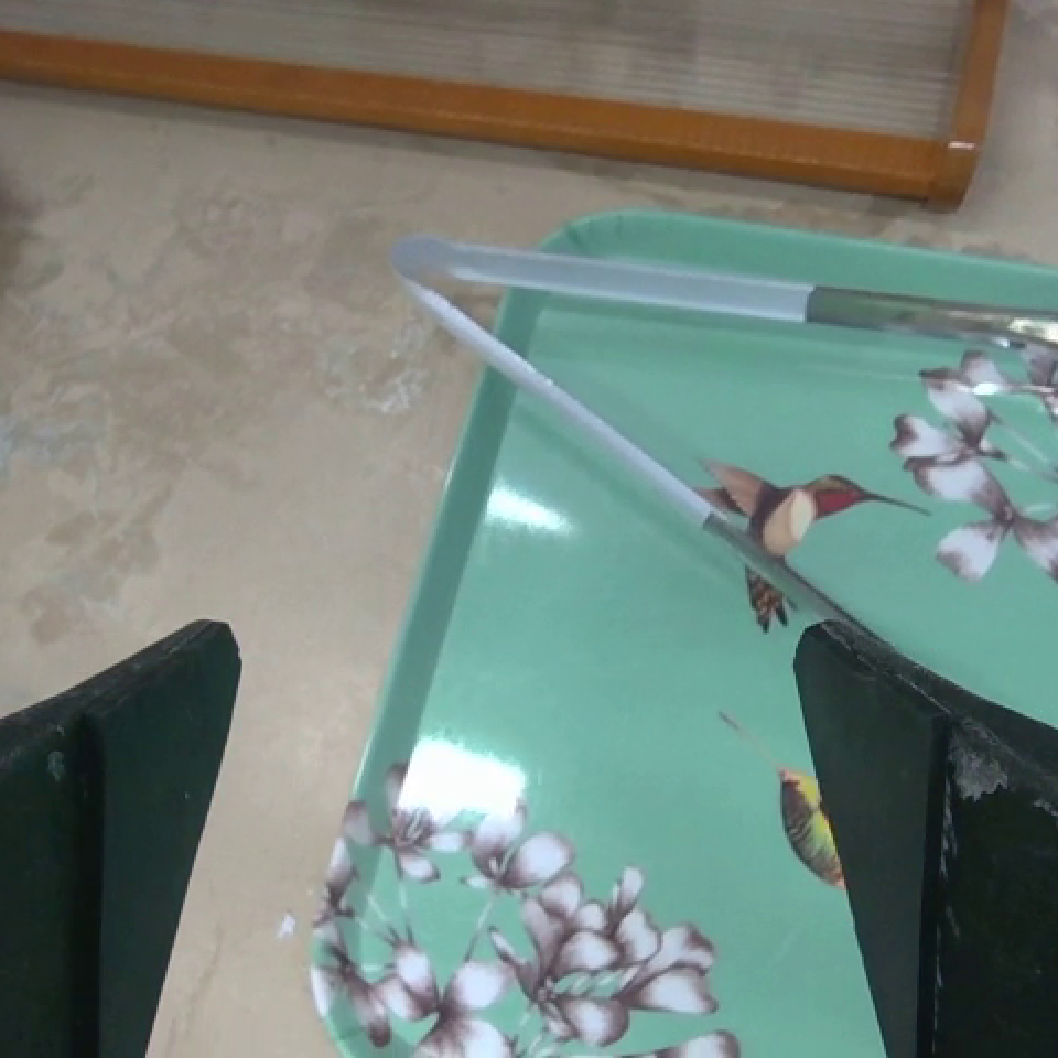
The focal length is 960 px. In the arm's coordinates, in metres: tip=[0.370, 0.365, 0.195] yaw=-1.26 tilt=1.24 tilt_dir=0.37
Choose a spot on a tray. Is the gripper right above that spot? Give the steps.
Tray: at (580, 904)
Spot straight below the gripper: (615, 767)
Offset right in the image ≈ -0.012 m
Offset up in the image ≈ -0.043 m
Image right, in the arm's axes = (cos(yaw), sin(yaw)) = (cos(-1.26), sin(-1.26)) = (0.306, -0.952)
Image up, in the arm's axes = (-sin(yaw), cos(yaw)) = (0.952, 0.306)
Move = offset right · image right + offset up · image up = -0.012 · (0.306, -0.952) + (-0.043) · (0.952, 0.306) = (-0.045, -0.002) m
New position = tip + move = (0.370, 0.365) + (-0.045, -0.002) = (0.325, 0.363) m
Distance to move = √((-0.045)² + (-0.002)²) = 0.045 m
Lined up (within 0.02 m)? 0.045 ≥ 0.02, so no
